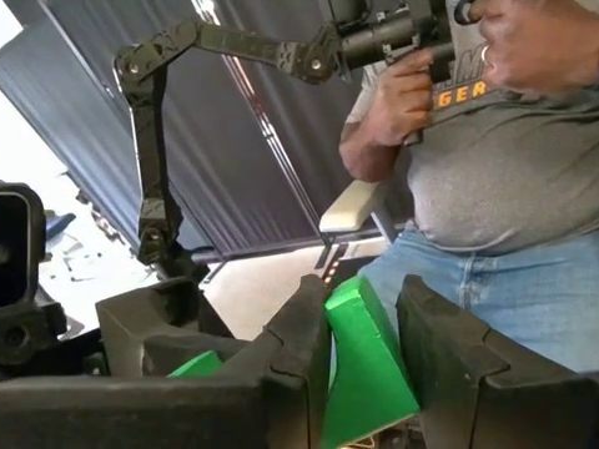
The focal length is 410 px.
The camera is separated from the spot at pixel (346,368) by 0.3 feet.
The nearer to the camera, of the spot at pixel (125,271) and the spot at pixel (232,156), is the spot at pixel (232,156).
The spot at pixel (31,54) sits 7.4 feet from the camera.
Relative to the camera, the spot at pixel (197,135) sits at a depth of 7.2 feet.
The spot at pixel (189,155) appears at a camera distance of 7.6 feet.
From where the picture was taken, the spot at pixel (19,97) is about 8.2 feet away.
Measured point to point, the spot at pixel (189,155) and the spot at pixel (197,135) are 0.5 feet apart.
